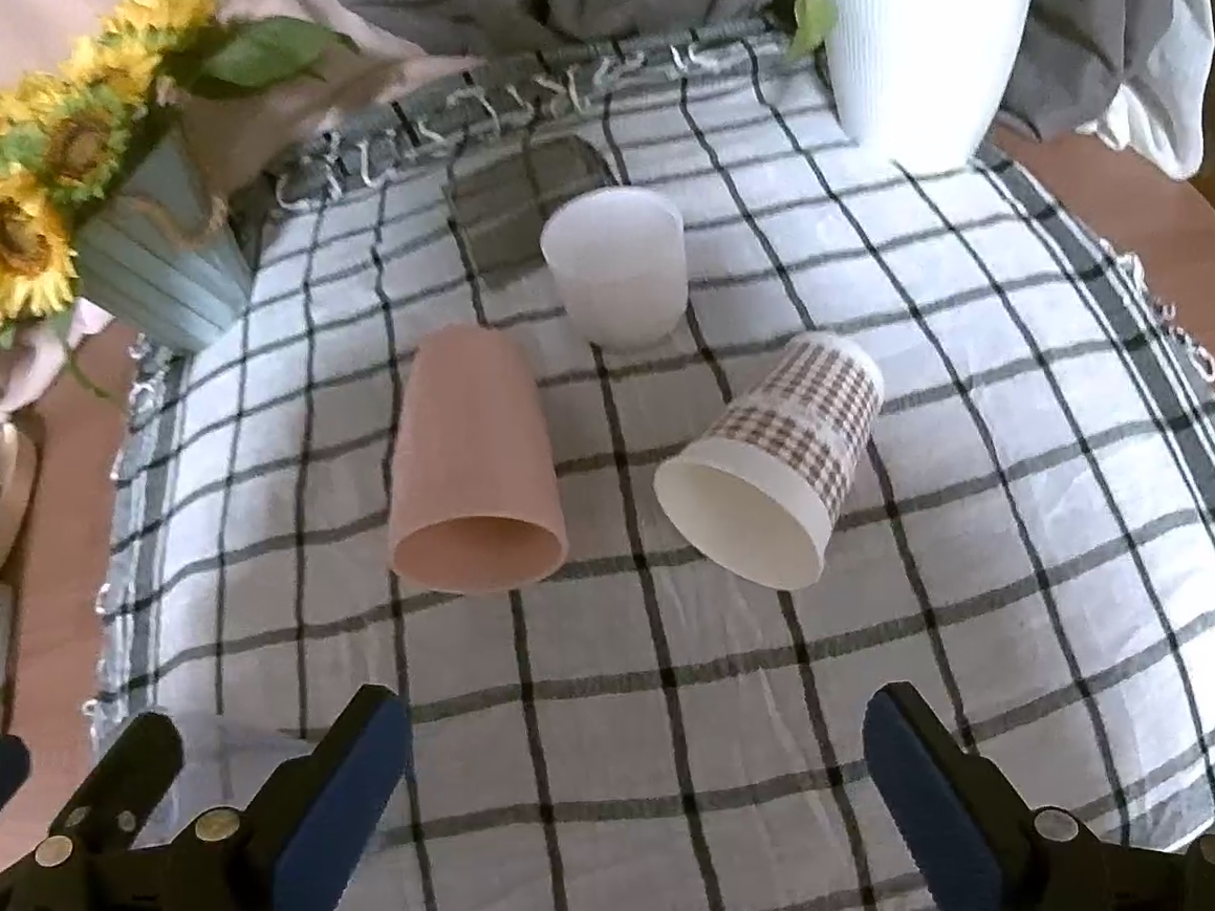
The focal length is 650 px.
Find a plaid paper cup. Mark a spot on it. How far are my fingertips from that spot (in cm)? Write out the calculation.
Where the fingertips would meet: at (640, 692), depth ≈ 12.9 cm
Plaid paper cup: at (778, 460), depth ≈ 21.8 cm
Forward = object depth − fingertip depth = 21.8 − 12.9 = 8.9 cm
Right of the fingertips ≈ 4.8 cm
Down from the fingertips ≈ -5.5 cm
Total distance = √(forward² + right² + down²) = √(8.9² + 4.8² + (-5.5)²) = 11.5 cm
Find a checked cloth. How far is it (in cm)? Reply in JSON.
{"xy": [991, 528], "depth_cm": 25.9}
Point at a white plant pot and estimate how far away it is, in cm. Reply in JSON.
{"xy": [923, 51], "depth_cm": 27.7}
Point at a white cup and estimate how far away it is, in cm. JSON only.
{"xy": [613, 266], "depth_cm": 27.8}
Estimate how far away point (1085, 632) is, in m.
0.231
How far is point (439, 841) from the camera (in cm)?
24.3
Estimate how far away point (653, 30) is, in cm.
41.1
